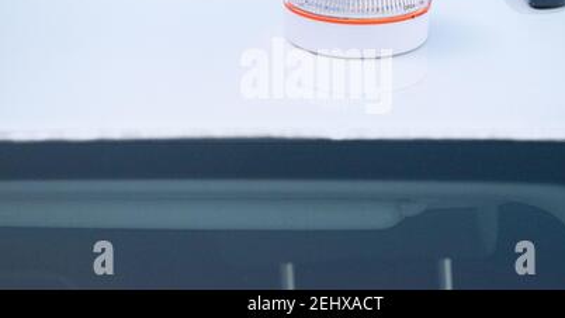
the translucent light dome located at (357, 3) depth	95 centimeters
